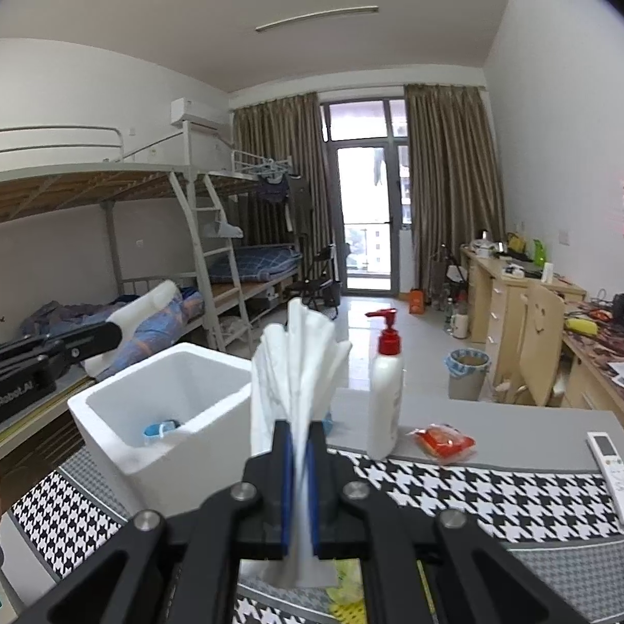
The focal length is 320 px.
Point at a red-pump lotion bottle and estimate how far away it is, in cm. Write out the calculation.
Pixel: (387, 385)
Opposite edges: (369, 384), (403, 383)
Size in the image = sqrt((403 - 369)^2 + (384 - 383)^2) = 34 px
Real size: about 4.0 cm
Depth = focal length * real size / size in the image = 320 * 4.0 / 34 = 37.6 cm
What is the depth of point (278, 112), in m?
3.212
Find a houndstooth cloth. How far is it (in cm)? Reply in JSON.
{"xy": [477, 492], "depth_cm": 31.3}
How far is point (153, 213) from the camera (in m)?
2.693
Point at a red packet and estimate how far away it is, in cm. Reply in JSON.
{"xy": [441, 441], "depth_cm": 38.1}
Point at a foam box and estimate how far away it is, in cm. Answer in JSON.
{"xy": [205, 441], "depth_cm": 23.0}
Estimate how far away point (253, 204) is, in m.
3.851
